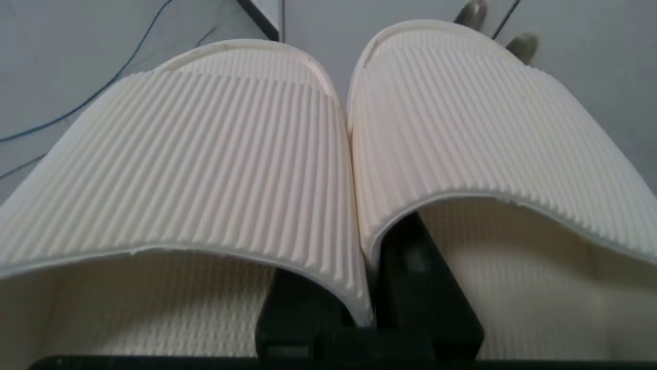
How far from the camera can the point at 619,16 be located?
0.601 feet

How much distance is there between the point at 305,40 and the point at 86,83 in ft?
3.288

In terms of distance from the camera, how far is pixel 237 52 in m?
0.168

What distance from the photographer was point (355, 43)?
36.9 centimetres

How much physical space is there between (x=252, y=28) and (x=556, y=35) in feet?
3.862

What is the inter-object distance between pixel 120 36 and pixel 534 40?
134.6 cm

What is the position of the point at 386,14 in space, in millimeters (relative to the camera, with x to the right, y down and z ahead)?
(55, -156, 312)

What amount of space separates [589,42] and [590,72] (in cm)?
1.8

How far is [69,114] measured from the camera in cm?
105.2

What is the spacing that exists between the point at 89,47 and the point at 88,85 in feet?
0.521

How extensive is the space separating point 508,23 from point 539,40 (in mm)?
24

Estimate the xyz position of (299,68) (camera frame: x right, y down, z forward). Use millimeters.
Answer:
(-14, -58, 169)

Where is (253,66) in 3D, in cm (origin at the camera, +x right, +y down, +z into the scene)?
(-3.6, -5.6, 16.1)

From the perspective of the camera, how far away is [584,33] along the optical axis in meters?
0.198

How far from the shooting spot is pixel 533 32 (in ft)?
0.720

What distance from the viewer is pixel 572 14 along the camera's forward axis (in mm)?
199

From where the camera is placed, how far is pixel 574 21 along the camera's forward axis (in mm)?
199

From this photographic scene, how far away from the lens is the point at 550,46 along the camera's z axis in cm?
21.6
